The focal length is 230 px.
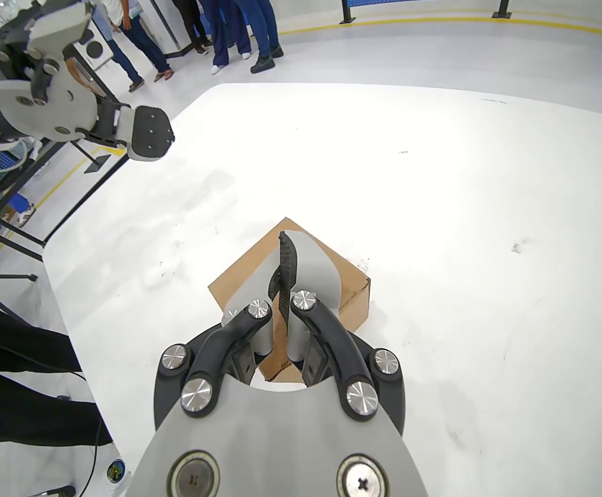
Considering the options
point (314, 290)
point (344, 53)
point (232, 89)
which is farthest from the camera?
point (344, 53)

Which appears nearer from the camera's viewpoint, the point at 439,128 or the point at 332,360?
the point at 332,360

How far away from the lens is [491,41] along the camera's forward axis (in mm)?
1446

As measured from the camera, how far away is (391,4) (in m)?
1.966

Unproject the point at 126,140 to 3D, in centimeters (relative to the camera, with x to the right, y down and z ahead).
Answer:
(-15.6, -10.3, 21.9)

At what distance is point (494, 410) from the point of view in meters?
0.140

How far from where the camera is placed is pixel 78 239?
0.426 meters

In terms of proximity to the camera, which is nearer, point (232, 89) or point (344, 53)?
point (232, 89)

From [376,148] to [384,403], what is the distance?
12.06 inches

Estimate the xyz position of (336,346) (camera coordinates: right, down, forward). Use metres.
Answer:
(0.016, 0.032, 0.072)

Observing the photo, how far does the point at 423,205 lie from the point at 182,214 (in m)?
0.332

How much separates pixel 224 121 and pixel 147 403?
19.06 inches

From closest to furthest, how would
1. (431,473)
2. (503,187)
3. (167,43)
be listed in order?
(431,473)
(503,187)
(167,43)

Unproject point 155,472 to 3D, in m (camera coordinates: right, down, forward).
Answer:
(-0.027, 0.049, 0.046)

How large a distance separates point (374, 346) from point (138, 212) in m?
0.420

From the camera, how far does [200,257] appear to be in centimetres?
30.0

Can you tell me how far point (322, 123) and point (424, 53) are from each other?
2.050 meters

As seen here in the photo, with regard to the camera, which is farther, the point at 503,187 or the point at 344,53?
the point at 344,53

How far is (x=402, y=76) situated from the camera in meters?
1.531

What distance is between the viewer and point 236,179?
0.358 meters

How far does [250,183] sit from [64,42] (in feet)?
0.766

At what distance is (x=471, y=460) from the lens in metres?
0.131

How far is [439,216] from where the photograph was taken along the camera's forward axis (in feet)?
0.728
